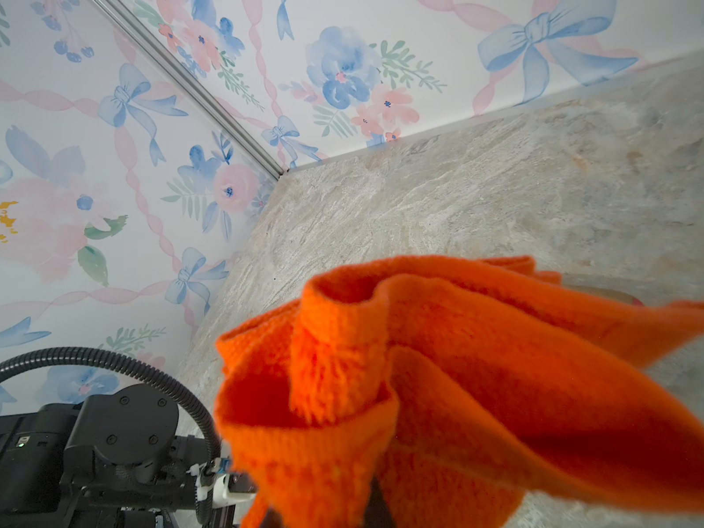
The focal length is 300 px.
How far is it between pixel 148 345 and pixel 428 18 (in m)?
0.830

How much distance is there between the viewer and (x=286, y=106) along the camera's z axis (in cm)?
67.2

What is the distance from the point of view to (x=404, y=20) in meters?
0.438

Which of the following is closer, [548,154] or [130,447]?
[130,447]

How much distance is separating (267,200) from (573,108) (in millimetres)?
751

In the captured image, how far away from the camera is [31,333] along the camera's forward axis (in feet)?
1.750

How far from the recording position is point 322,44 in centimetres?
51.4

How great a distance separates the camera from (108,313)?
24.51 inches

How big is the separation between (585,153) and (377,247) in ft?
0.908

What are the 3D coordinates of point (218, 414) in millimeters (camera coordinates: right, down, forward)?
(-32, 33, 68)

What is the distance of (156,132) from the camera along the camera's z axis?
2.231ft

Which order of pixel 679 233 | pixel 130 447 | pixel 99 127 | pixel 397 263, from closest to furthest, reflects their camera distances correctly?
1. pixel 397 263
2. pixel 130 447
3. pixel 679 233
4. pixel 99 127

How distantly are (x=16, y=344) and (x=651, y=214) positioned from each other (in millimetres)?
965

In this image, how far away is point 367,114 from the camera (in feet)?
1.974

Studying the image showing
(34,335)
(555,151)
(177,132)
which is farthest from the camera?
(177,132)

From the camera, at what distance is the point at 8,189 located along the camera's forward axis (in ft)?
1.643

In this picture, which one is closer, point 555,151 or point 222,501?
point 222,501

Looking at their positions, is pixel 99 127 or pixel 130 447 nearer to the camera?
pixel 130 447

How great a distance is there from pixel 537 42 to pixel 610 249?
0.278m

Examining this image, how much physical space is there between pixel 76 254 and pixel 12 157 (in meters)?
0.190

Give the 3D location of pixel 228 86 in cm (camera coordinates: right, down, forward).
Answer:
(-30.0, -39.9, 69.3)

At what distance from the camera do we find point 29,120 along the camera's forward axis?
0.518 metres

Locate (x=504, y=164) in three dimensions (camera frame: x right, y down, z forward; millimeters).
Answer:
(206, -127, 419)
